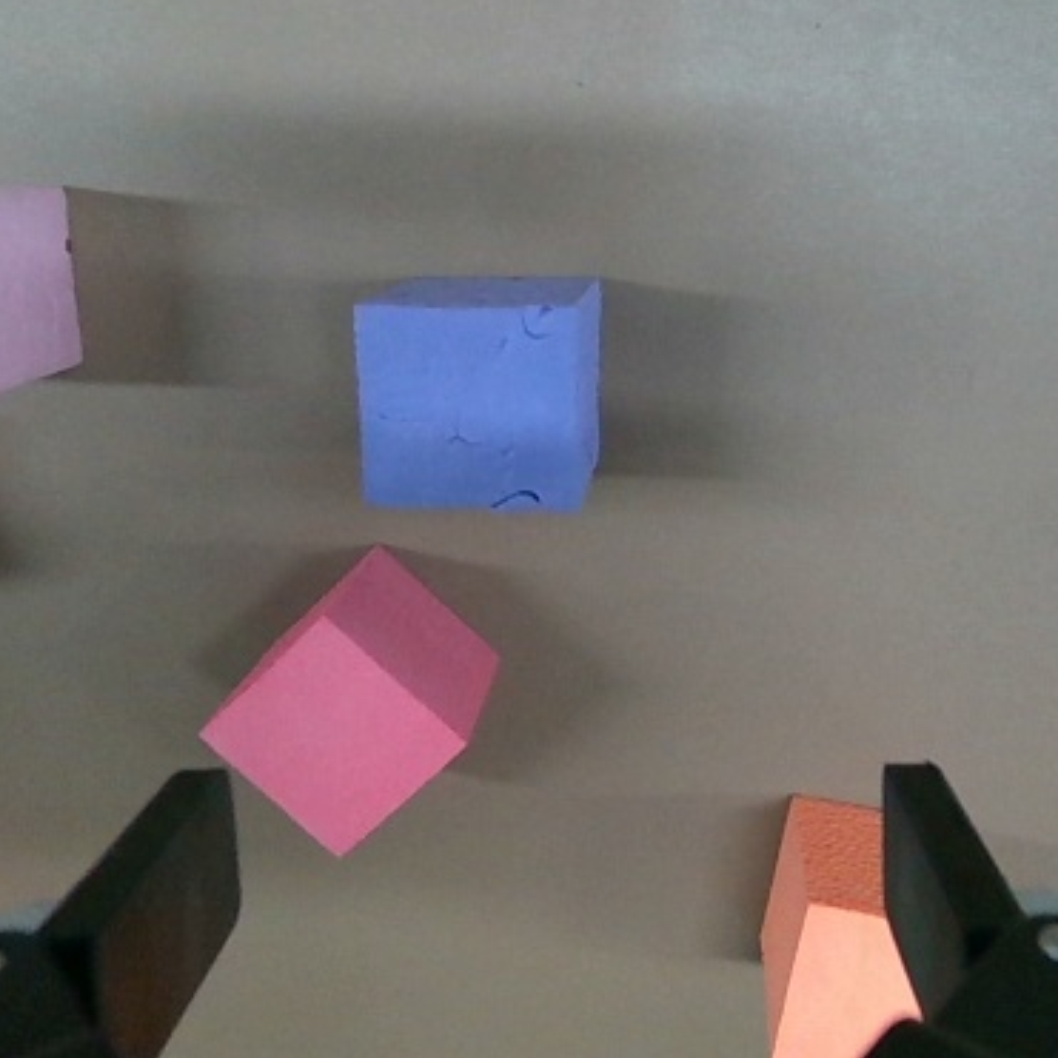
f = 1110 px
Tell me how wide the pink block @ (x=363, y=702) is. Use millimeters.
~80 mm
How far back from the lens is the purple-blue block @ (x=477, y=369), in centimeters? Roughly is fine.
~30 cm
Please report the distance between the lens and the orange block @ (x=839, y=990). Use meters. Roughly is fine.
~0.34 m
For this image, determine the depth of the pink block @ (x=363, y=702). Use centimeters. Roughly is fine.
~33 cm
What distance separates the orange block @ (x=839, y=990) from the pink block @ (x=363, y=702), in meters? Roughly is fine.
~0.17 m
